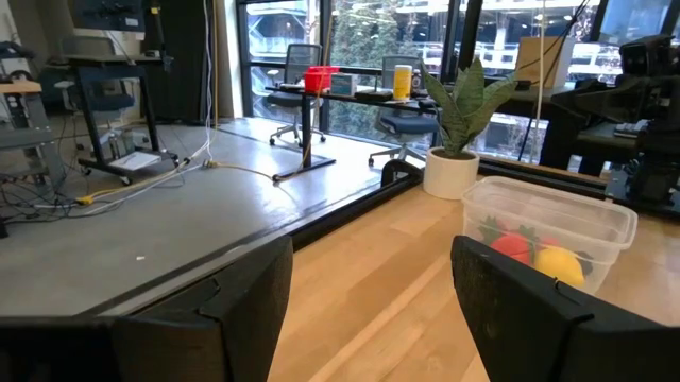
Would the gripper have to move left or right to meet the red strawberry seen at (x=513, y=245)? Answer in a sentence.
Aligning the TCP with the red strawberry seen at (x=513, y=245) requires a shift to the right.

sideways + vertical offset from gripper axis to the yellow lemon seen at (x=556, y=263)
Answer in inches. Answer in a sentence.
In the tool frame, pointing the fingers straight at the yellow lemon seen at (x=556, y=263) calls for a shift of 8.3 inches right and 5.3 inches down.

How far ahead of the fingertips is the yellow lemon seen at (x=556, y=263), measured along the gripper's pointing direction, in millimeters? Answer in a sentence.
The gripper's remaining advance to be level with the yellow lemon seen at (x=556, y=263) is 215 millimeters.

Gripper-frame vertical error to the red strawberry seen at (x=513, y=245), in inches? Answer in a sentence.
For the arm to point straight at the red strawberry seen at (x=513, y=245), its up/down shift in the gripper's own frame is 5.1 inches down.

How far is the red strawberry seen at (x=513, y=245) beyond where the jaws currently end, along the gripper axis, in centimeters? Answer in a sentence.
Along the gripper's pointing direction, the red strawberry seen at (x=513, y=245) lies ahead of the fingertips by 24.7 centimeters.

